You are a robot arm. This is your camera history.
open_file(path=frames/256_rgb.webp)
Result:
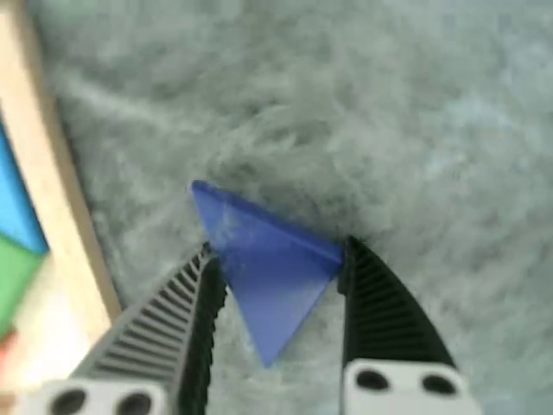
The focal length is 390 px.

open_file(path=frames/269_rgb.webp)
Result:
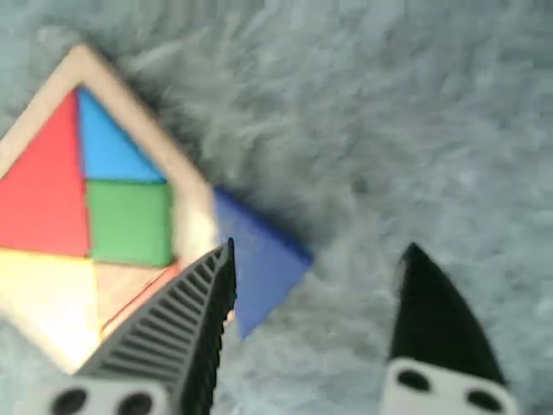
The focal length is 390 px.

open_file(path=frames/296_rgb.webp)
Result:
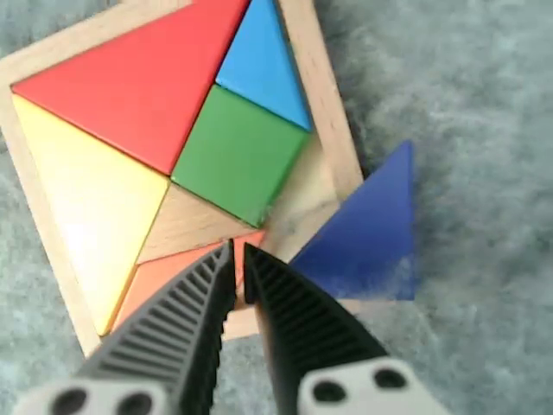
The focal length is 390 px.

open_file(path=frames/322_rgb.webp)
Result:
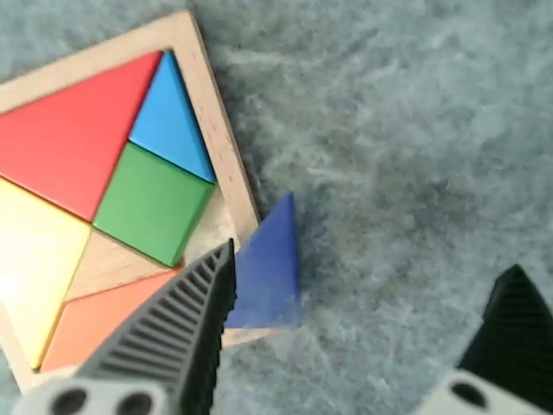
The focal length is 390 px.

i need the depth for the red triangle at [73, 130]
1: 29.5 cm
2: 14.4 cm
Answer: 2: 14.4 cm
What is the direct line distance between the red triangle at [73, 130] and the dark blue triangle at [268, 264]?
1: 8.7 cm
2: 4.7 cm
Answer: 1: 8.7 cm
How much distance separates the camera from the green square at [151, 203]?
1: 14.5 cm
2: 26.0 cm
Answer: 1: 14.5 cm
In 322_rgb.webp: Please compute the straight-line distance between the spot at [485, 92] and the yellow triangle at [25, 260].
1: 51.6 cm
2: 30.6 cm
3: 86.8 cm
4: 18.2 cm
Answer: 4: 18.2 cm
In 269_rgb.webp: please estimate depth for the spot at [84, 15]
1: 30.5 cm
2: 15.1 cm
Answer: 2: 15.1 cm
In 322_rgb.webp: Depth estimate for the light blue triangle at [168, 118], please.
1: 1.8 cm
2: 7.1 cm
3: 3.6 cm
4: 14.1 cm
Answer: 4: 14.1 cm
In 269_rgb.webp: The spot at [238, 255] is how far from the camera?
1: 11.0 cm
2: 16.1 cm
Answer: 2: 16.1 cm
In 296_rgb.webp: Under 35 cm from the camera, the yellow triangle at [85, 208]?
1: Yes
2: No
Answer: 1: Yes
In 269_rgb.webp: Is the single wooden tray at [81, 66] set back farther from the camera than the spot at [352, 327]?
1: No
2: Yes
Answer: 1: No
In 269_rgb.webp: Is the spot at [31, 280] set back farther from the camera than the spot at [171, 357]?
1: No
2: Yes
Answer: 2: Yes
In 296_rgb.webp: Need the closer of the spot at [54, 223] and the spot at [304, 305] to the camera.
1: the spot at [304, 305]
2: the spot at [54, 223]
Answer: 1: the spot at [304, 305]
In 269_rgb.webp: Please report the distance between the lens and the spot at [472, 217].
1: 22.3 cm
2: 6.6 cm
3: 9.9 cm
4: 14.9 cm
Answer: 4: 14.9 cm
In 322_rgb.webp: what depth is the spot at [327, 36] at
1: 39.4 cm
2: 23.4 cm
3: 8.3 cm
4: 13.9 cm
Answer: 4: 13.9 cm
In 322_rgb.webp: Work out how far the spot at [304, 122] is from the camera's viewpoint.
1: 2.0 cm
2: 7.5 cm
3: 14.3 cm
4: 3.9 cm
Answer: 3: 14.3 cm
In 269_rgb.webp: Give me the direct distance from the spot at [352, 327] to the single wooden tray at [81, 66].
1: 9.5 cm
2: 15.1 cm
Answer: 2: 15.1 cm
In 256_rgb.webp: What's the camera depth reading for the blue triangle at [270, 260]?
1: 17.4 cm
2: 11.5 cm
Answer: 2: 11.5 cm
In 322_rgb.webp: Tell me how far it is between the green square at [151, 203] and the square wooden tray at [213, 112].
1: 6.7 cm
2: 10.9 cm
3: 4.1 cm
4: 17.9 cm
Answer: 3: 4.1 cm
